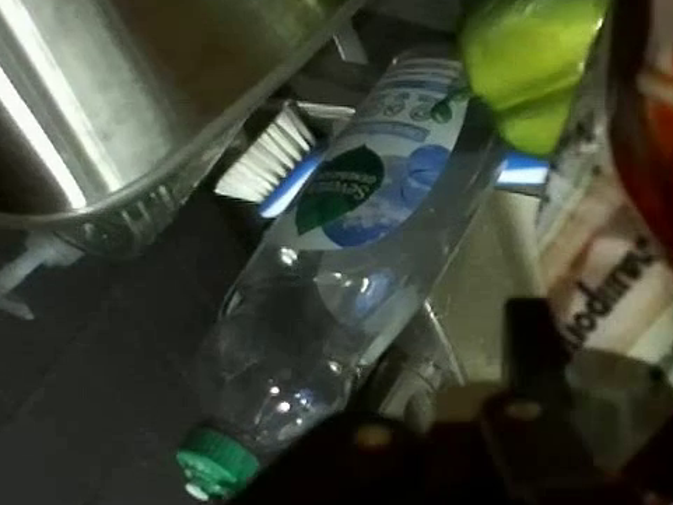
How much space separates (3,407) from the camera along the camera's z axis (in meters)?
0.62

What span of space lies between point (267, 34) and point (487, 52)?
0.08 metres

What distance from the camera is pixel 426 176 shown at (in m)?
0.42

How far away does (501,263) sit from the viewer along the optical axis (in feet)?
2.10

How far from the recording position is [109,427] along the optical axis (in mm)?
697

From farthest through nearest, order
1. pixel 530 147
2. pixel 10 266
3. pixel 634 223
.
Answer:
1. pixel 10 266
2. pixel 530 147
3. pixel 634 223

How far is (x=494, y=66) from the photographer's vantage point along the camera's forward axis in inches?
13.91

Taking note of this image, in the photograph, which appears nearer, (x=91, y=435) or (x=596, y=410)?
(x=596, y=410)

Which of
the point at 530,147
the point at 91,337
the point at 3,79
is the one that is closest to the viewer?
the point at 3,79

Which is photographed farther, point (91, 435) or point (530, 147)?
point (91, 435)

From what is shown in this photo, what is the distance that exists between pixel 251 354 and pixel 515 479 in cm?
29.8

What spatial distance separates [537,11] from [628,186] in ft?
0.68

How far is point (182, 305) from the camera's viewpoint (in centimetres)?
72.8

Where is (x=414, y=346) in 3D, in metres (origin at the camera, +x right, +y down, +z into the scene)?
(0.057, 0.068, 0.736)

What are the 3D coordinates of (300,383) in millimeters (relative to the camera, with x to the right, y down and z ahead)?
(-13, 50, 394)

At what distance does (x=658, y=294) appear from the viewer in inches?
5.60

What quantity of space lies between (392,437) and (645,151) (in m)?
0.06

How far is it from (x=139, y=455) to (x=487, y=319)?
0.840ft

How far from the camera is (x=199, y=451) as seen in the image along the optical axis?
1.244 ft

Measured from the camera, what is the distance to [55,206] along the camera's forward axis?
0.32 metres

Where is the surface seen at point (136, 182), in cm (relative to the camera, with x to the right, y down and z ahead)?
(-5.9, -2.1, 32.2)

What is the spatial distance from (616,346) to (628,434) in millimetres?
13

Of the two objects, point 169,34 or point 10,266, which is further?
point 10,266
